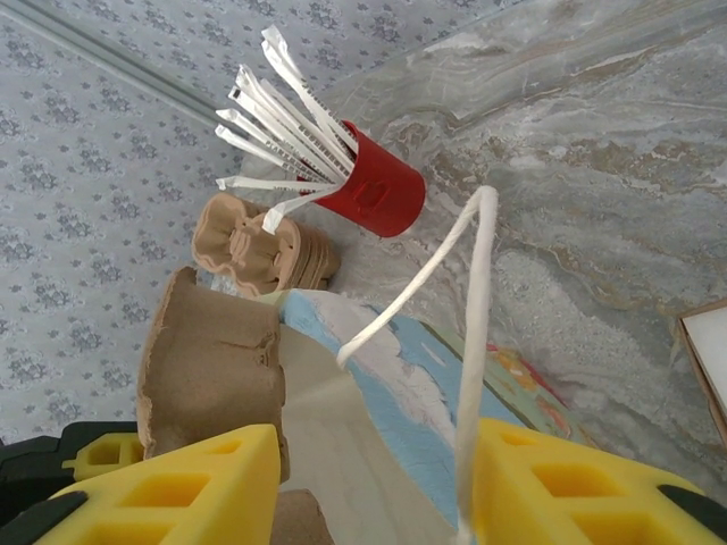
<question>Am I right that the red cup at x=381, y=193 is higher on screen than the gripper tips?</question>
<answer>yes</answer>
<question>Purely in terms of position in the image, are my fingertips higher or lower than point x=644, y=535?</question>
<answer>higher</answer>
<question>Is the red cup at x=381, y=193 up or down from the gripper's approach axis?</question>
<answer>down</answer>
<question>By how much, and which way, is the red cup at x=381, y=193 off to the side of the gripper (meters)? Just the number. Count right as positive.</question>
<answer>0.017</answer>
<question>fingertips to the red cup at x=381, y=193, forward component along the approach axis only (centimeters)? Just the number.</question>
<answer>39.0</answer>
